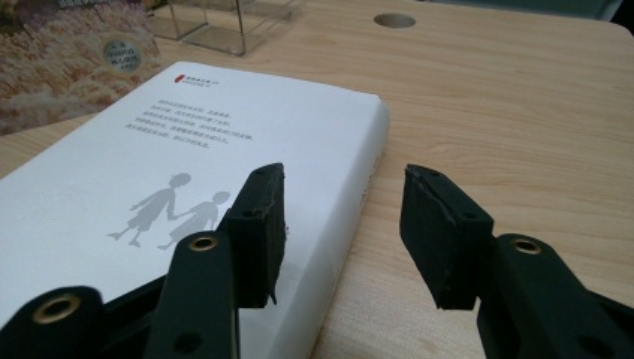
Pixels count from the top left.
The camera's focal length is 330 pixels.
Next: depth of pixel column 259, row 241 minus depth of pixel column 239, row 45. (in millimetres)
My estimate is -253 mm.
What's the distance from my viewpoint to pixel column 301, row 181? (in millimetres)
Maybe 143 mm.
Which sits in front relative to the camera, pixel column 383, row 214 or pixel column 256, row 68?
I'd say pixel column 383, row 214.
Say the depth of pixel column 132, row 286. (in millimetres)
About 105 mm from the camera.
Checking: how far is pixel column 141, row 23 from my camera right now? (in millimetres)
Pixel column 141, row 23 sits about 221 mm away.
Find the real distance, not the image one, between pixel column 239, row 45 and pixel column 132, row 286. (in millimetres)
277 mm or so.
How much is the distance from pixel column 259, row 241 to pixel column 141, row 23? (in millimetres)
About 220 mm.
